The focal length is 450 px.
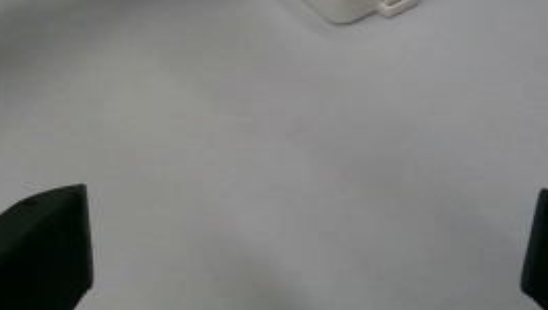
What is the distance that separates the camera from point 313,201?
7.17 inches

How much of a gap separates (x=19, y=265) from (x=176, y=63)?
207mm

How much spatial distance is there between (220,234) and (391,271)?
6.9 cm

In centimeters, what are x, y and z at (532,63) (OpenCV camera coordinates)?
(11.1, -4.0, 19.7)

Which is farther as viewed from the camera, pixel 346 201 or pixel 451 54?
pixel 451 54

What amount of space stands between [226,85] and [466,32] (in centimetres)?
12.1

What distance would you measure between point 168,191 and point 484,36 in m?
0.164

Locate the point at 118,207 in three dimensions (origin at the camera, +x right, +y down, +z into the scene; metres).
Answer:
(-0.072, 0.025, 0.206)

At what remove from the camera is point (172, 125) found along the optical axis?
23.1 cm

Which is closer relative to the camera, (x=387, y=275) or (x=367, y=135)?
(x=387, y=275)

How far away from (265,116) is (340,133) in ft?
0.127

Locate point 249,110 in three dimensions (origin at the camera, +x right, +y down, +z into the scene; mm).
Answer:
(-12, -22, 223)

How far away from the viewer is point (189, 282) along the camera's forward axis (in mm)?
174

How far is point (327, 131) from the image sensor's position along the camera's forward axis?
0.664ft

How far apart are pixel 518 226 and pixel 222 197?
11.3 centimetres

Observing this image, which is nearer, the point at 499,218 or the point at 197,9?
the point at 499,218

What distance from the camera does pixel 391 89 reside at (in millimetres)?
208

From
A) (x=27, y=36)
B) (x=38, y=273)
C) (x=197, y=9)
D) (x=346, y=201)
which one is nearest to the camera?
(x=38, y=273)

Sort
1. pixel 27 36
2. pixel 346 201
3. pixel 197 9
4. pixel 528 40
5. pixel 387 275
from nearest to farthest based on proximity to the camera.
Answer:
pixel 387 275, pixel 346 201, pixel 528 40, pixel 197 9, pixel 27 36

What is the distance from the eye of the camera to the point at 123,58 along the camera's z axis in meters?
0.280

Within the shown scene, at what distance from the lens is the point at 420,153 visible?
18.3 cm

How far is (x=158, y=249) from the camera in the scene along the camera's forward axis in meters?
0.187

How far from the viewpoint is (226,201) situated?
19.3 centimetres
